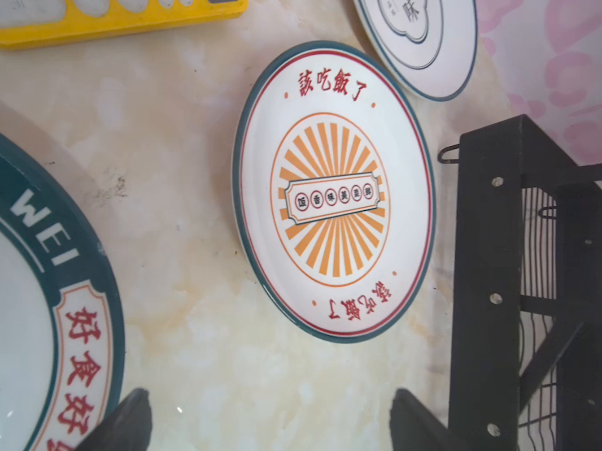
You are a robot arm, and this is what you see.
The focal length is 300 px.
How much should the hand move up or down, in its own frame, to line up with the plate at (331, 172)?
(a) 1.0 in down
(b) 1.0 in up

b

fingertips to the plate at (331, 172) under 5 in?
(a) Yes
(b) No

b

